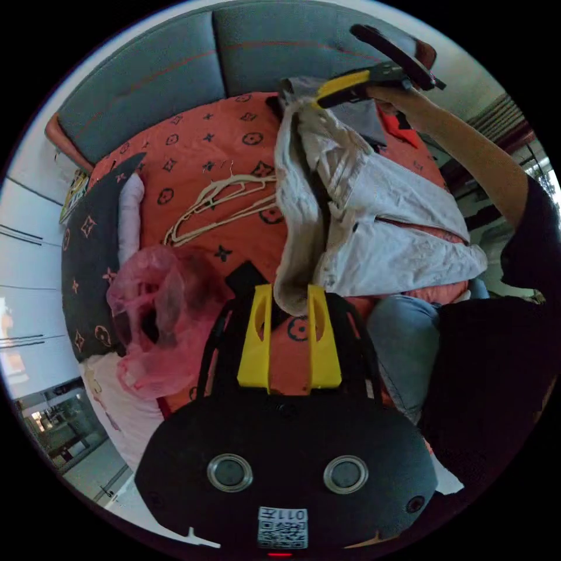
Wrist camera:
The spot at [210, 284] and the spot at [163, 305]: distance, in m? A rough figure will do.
roughly 0.14 metres
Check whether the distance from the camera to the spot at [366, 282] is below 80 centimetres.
yes
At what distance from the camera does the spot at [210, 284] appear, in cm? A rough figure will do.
roughly 42 centimetres
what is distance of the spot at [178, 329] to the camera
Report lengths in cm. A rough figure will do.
roughly 33 centimetres
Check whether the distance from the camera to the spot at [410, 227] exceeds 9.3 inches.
yes
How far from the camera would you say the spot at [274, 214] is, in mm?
roughly 493 millimetres
